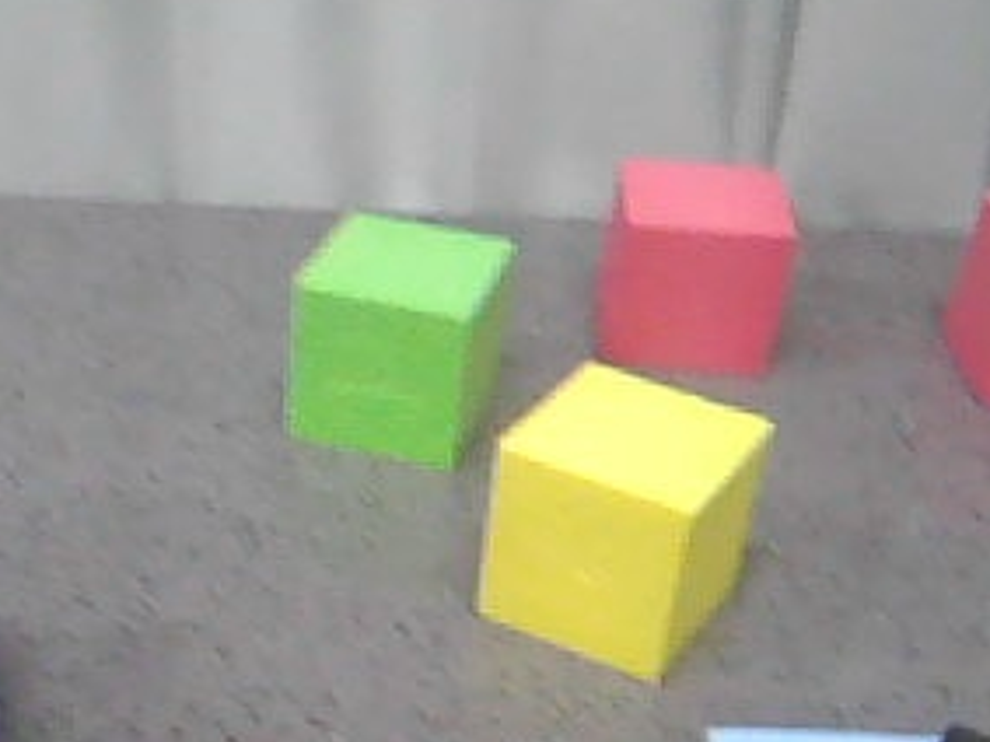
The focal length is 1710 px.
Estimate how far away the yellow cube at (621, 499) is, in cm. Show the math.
Physical span ≈ 8.1 cm
Endpoints: (572, 650), (659, 387)
Span in the image = √((659 - 572)² + (650 - 387)²) = 277 px
Depth = focal length · physical span / span in the image = 1710 · 8.1 / 277 = 50.0 cm
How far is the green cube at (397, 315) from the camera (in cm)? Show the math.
Physical span ≈ 8.1 cm
Endpoints: (375, 453), (413, 222)
Span in the image = √((413 - 375)² + (453 - 222)²) = 234 px
Depth = focal length · physical span / span in the image = 1710 · 8.1 / 234 = 59.2 cm
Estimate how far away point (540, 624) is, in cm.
50.5
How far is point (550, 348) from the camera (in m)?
0.655
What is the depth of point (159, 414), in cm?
59.8
